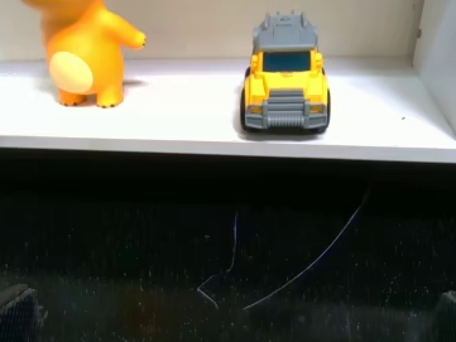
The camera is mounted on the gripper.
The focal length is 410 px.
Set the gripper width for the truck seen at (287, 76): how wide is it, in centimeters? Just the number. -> 5.3
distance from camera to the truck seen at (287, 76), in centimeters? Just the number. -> 27.1
